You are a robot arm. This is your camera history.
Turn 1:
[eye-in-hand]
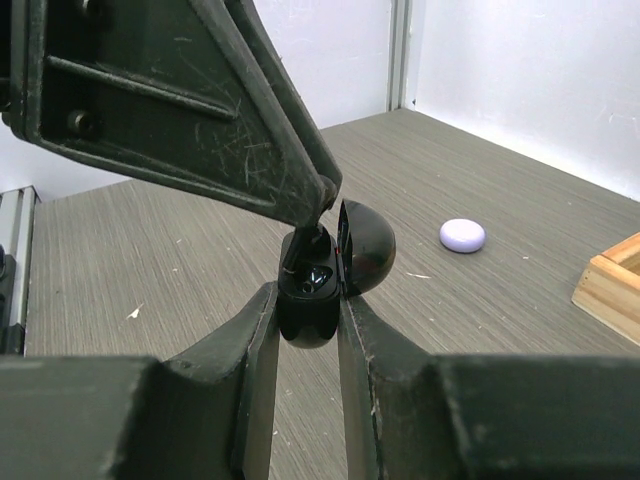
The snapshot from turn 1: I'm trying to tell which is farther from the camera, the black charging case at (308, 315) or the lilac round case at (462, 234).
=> lilac round case
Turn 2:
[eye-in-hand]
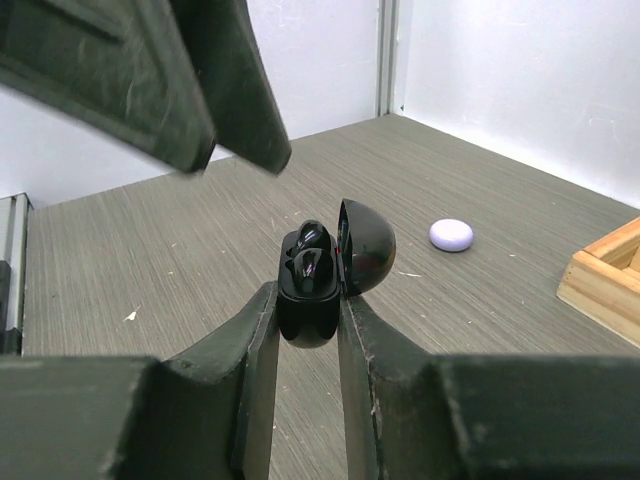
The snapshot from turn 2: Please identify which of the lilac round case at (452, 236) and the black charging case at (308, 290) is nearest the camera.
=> black charging case
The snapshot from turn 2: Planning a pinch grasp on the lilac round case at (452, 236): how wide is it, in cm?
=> 5.0
